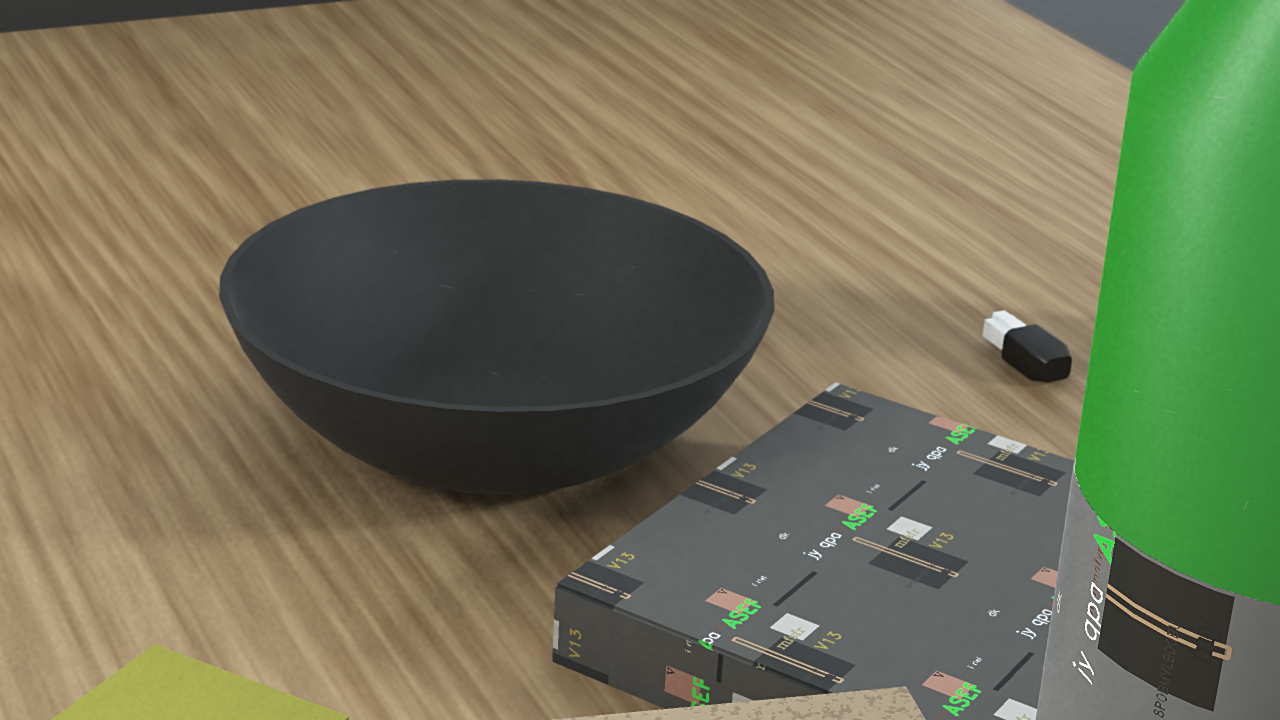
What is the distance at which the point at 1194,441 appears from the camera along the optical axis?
0.417 metres

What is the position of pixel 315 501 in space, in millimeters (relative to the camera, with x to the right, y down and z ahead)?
(-100, 44, 743)

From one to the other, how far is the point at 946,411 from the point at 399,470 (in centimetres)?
20.1

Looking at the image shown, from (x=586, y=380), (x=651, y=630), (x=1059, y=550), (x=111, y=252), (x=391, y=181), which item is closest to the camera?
(x=651, y=630)

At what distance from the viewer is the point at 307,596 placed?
27.32 inches

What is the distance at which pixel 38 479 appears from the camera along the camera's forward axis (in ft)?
2.450

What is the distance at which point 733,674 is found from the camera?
63.4 cm

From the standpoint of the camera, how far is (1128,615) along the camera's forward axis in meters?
0.440

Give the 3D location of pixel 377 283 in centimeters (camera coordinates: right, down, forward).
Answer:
(-9.0, -2.6, 82.5)

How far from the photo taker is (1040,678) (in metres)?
0.629

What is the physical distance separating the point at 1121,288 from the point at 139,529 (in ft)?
1.255

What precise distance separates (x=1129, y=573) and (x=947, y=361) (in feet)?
1.377

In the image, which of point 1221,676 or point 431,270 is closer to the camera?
point 1221,676

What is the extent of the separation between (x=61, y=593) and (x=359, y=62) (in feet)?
1.526

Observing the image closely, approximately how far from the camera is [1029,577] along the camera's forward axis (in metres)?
0.675

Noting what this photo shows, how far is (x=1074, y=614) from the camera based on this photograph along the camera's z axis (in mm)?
457

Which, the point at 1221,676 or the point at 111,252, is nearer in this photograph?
the point at 1221,676
